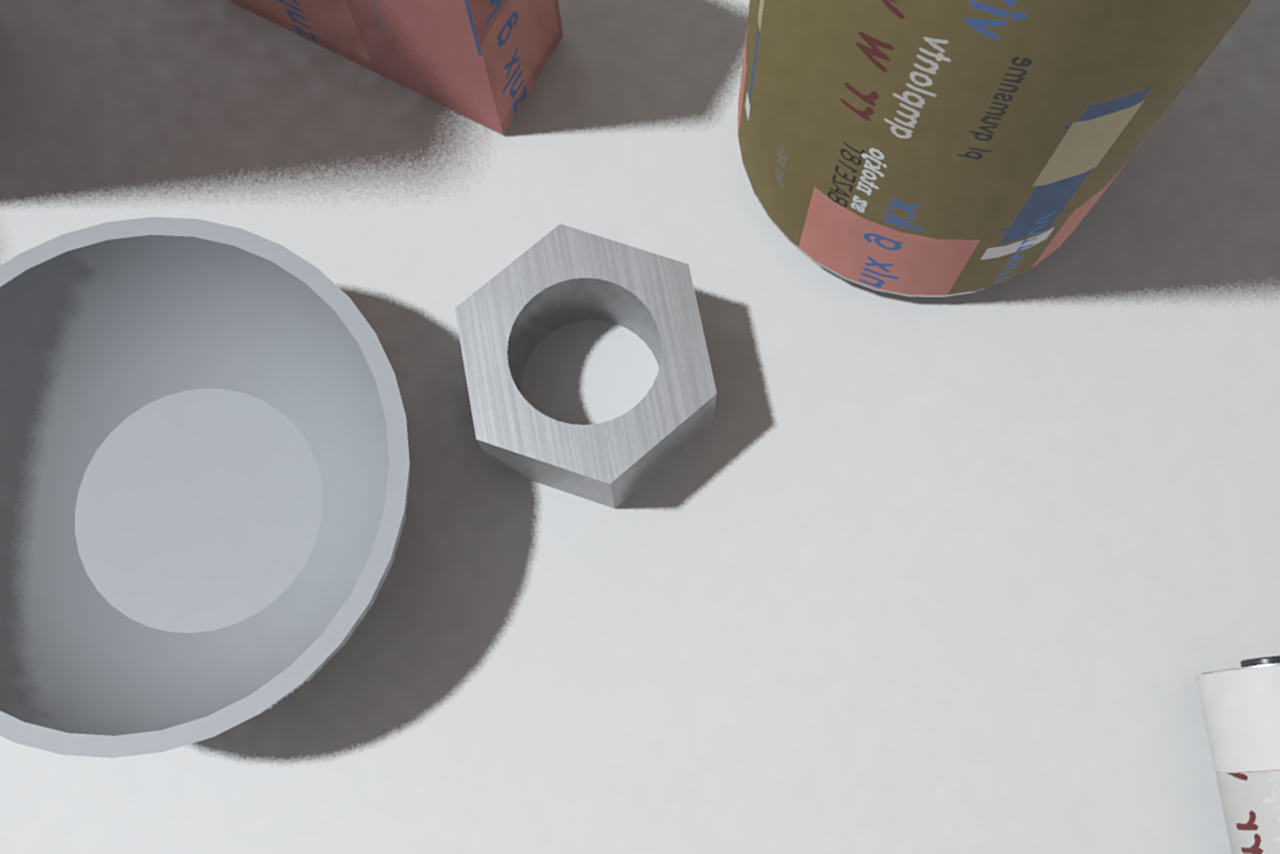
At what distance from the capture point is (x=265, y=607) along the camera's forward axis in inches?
8.24

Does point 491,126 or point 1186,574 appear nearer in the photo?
point 1186,574

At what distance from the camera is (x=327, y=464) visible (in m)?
0.21

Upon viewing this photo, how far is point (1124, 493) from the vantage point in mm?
216

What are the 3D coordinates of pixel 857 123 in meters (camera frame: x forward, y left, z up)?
(0.174, -0.030, 0.042)

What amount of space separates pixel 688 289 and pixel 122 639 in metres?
0.11

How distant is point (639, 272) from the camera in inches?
8.09

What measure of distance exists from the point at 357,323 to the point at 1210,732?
0.14 meters

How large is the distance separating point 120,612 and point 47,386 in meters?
0.04

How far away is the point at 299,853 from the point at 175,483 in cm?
6.5

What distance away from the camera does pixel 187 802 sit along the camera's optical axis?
8.09 inches

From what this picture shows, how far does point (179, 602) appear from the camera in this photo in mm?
210

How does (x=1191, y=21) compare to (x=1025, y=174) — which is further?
(x=1025, y=174)

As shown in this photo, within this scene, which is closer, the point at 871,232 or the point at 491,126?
the point at 871,232

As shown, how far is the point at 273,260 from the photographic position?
0.20 metres

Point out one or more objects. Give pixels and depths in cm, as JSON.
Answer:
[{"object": "bowl", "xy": [183, 482], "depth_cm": 21.5}]

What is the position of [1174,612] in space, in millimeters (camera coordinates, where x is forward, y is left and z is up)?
(210, -89, -31)

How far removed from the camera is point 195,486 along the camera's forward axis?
0.704 ft
